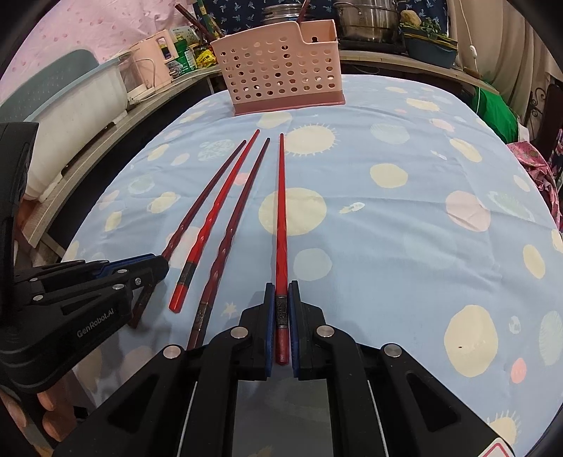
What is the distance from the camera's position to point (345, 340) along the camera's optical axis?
0.228 ft

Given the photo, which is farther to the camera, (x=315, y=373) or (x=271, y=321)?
(x=271, y=321)

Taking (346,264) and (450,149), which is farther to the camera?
(450,149)

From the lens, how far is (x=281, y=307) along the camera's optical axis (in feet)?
0.376

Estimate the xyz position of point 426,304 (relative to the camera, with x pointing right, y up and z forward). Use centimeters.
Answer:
(8.6, -4.1, 10.5)

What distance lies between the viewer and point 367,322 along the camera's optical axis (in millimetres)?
109

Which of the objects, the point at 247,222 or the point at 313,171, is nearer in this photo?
the point at 247,222

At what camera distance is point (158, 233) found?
0.188 metres

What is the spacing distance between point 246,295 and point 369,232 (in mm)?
94

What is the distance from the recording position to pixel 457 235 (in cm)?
12.5

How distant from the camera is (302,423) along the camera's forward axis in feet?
0.269

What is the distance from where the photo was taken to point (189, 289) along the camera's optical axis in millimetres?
144

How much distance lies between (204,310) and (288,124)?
9.54 inches

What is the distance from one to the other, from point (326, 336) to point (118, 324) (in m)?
0.095

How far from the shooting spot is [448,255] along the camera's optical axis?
11.9 cm

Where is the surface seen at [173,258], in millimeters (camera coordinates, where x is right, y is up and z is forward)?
(-91, -18, 165)

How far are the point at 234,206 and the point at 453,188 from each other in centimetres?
20.0

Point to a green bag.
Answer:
(496,109)
